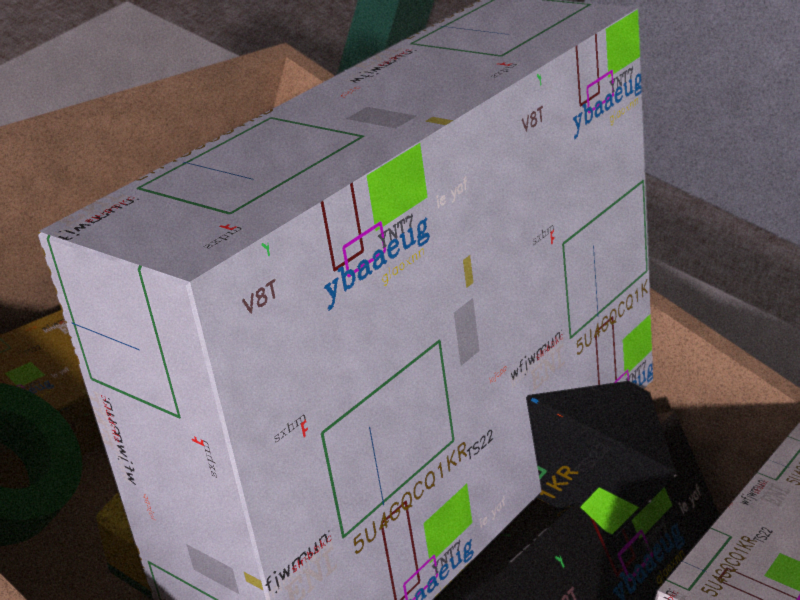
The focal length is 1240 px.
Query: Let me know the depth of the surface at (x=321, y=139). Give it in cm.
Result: 34.6cm
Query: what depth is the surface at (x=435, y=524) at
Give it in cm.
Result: 38.5cm
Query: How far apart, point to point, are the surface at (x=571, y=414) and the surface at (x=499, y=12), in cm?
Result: 13.8cm
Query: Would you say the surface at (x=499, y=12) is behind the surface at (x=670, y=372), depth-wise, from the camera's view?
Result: nope
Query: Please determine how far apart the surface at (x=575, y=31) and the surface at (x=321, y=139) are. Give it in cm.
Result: 10.1cm
